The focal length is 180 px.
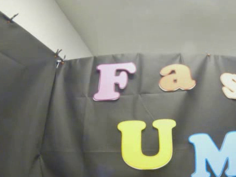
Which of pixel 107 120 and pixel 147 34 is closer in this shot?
pixel 107 120

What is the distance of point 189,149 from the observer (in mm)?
780

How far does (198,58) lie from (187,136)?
0.644 meters

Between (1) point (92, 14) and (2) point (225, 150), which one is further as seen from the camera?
(1) point (92, 14)

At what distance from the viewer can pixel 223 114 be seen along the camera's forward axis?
84.7 cm

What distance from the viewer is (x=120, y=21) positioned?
8.163 feet

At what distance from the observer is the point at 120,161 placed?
819mm

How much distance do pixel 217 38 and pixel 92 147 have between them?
241.4 cm

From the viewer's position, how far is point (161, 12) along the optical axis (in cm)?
219.5

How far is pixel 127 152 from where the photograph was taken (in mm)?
836

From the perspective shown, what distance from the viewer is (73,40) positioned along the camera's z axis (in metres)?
2.600

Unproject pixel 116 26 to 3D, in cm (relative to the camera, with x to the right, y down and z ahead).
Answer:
(-5.8, -111.6, 257.1)

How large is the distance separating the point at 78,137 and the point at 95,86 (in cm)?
38.4

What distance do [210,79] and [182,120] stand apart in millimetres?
379

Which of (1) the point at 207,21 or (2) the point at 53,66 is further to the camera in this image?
(1) the point at 207,21

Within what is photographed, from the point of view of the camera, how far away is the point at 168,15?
86.43 inches

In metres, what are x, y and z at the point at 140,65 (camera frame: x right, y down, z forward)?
(0.147, -0.185, 1.166)

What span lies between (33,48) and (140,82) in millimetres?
818

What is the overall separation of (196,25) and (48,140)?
7.824ft

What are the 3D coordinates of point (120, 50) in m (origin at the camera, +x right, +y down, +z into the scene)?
(0.025, -0.760, 2.958)

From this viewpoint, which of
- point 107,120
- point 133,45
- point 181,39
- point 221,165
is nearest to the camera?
point 221,165

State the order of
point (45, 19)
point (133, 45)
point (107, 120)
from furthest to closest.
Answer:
point (133, 45), point (45, 19), point (107, 120)

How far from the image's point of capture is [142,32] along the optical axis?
2.555 meters
